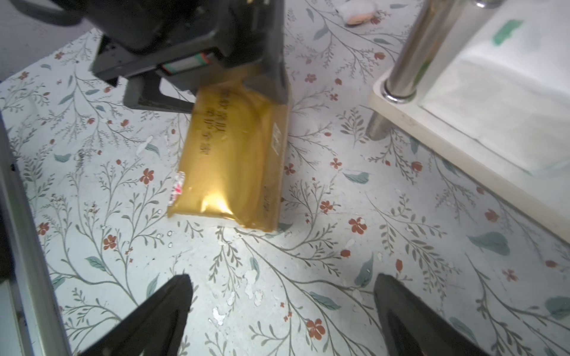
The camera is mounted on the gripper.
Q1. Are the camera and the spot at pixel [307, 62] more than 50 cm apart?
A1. No

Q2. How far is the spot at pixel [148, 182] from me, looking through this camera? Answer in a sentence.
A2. The spot at pixel [148, 182] has a depth from the camera of 25.0 cm.

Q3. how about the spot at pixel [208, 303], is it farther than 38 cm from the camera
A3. No

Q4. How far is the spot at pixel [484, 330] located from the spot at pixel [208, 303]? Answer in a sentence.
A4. The distance of the spot at pixel [484, 330] from the spot at pixel [208, 303] is about 24.3 cm.

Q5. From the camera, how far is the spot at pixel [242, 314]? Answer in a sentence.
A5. The picture puts the spot at pixel [242, 314] at a depth of 18.8 cm.

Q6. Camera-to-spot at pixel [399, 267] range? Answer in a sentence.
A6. From where the picture was taken, the spot at pixel [399, 267] is about 19.0 cm away.

